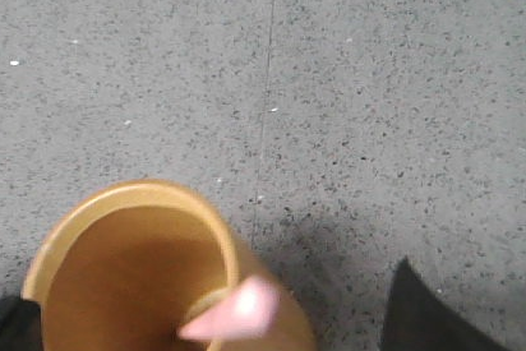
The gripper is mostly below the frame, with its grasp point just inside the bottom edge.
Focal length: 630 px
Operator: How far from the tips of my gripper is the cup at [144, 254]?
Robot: About 15.1 cm.
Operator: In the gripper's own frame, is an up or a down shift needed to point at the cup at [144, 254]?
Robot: Down.
